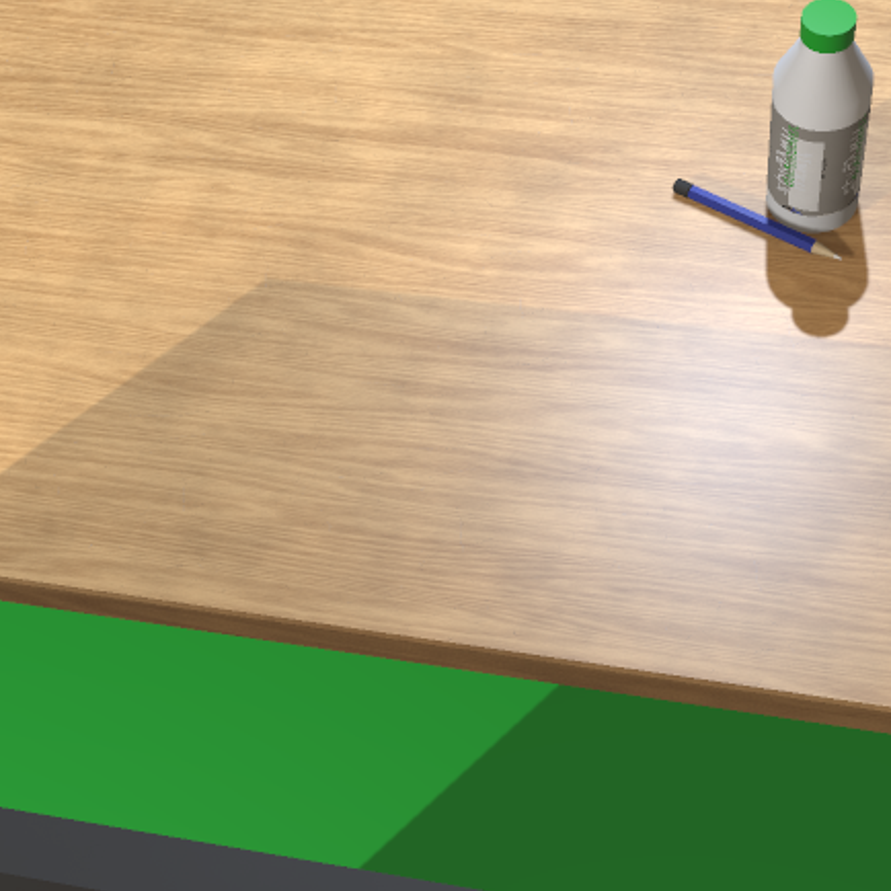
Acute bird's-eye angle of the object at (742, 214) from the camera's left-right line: 37 degrees
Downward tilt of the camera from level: 56 degrees
